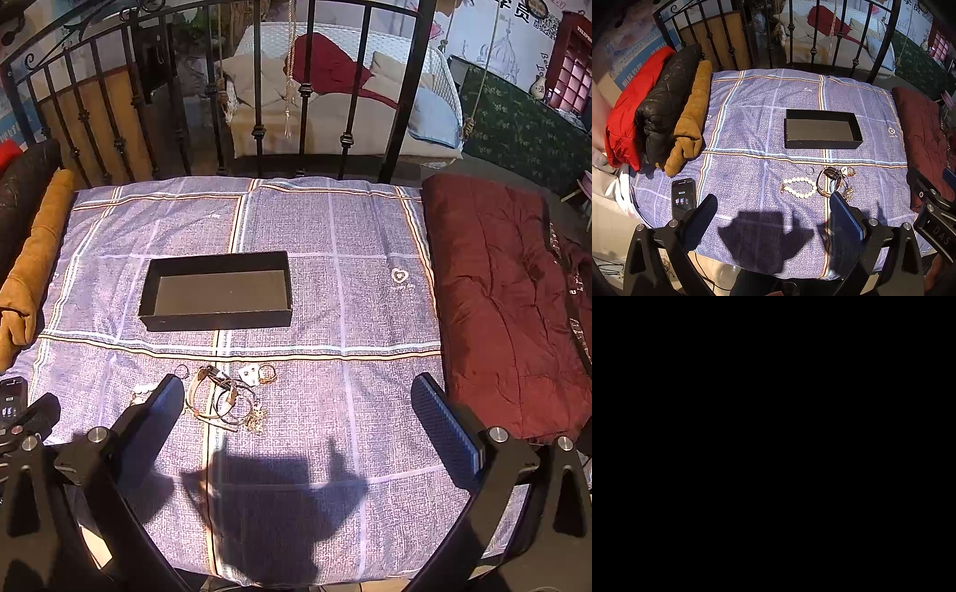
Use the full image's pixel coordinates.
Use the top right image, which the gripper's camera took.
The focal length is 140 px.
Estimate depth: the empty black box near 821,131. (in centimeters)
36.0 centimeters
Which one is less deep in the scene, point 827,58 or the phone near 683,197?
The phone near 683,197
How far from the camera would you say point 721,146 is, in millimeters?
353 millimeters
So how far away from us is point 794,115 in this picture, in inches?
14.4 inches
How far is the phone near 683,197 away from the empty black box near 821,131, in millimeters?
398 millimeters
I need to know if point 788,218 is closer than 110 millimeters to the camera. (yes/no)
No
